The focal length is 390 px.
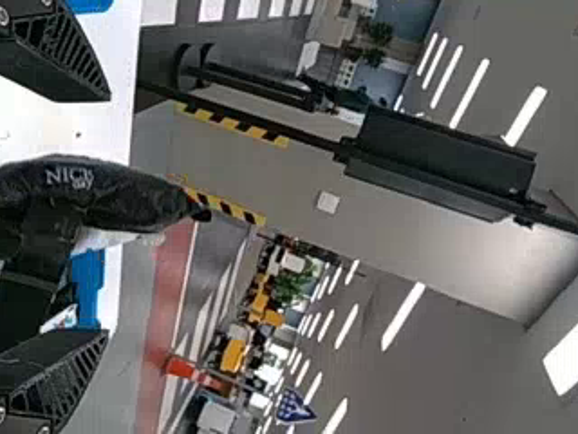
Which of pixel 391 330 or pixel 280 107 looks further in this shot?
pixel 391 330

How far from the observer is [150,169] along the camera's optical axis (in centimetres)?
247.9

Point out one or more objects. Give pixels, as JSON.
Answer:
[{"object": "held packet", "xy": [73, 194]}]

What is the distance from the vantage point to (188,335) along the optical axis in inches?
215.57

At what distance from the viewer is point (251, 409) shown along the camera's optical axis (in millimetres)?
7591

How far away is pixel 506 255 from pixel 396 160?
1.32 metres

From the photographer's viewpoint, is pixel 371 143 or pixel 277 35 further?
pixel 277 35

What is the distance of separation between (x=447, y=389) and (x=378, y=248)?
66.72 inches

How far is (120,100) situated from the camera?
60.0 cm

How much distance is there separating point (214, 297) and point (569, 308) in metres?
4.93

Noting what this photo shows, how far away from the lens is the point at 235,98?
2764mm

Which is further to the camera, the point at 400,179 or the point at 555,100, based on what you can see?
the point at 555,100

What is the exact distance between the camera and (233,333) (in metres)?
8.58

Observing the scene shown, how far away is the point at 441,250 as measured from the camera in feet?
8.52

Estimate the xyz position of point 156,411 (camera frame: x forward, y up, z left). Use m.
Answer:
(5.234, -2.690, 1.837)

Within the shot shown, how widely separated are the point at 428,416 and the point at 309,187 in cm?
250.6

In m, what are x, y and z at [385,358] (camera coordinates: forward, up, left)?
(5.311, -1.884, -1.265)

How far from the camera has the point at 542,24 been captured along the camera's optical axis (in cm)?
452.9
